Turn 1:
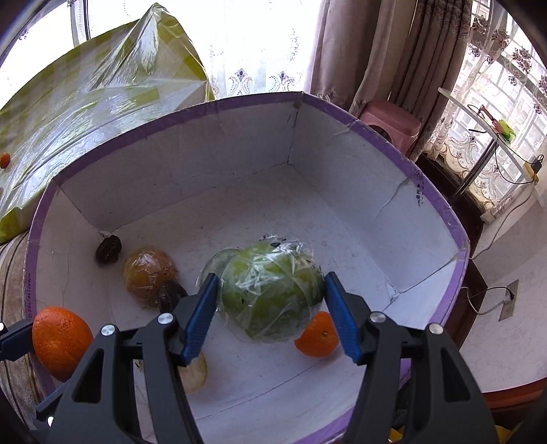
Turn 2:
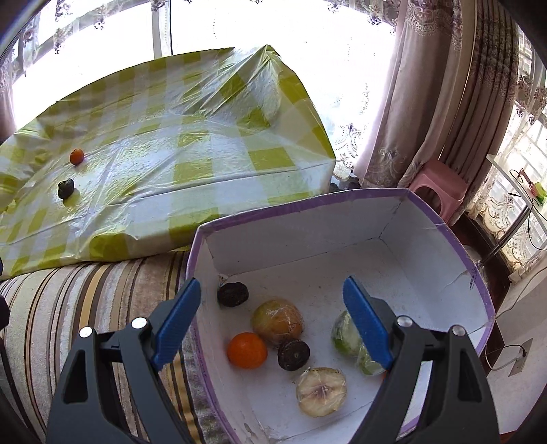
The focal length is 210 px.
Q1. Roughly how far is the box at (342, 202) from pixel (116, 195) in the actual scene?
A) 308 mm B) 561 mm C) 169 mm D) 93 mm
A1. A

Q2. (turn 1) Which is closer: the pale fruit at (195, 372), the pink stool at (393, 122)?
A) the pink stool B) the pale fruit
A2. B

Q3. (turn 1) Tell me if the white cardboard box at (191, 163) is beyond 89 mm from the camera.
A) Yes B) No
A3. A

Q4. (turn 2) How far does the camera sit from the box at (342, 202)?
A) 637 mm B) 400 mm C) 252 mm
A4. C

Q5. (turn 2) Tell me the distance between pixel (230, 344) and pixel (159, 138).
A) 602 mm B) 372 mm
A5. B

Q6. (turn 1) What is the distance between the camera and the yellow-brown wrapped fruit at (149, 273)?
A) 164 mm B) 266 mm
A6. A

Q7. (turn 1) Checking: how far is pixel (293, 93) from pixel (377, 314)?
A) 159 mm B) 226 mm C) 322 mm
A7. B

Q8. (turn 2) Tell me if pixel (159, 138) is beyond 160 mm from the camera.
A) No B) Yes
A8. B

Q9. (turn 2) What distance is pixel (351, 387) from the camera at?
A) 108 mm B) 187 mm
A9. B

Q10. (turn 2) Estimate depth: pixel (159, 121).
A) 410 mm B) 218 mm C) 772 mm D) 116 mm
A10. A

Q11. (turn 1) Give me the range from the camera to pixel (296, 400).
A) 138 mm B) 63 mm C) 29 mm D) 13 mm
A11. A

